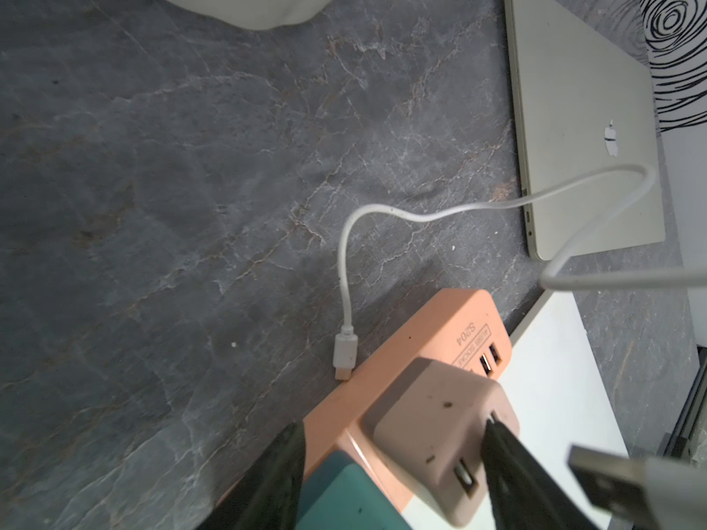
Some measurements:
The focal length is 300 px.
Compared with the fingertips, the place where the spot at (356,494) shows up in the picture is lower.
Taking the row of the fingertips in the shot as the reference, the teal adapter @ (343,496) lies below it.
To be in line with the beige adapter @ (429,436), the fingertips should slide 1.2cm right.
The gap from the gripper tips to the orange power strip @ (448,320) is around 6.9cm.
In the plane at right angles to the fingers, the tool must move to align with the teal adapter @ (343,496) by 1.6cm left and 1.7cm down.
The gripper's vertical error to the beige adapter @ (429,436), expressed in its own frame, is 0.2cm down.
